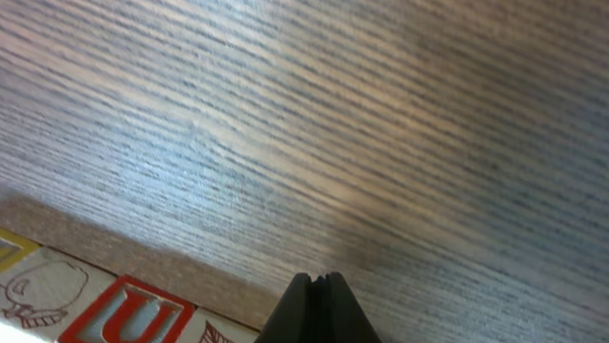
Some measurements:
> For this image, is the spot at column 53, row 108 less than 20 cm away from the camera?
Yep.
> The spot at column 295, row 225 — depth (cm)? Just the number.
10.7
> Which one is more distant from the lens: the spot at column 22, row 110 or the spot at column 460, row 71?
spot at column 22, row 110
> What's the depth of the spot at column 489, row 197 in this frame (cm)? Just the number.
9.1
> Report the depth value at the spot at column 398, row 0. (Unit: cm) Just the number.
7.8
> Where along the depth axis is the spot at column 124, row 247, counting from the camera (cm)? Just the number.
12.5
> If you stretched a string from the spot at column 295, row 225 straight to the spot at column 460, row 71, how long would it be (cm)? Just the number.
6.2
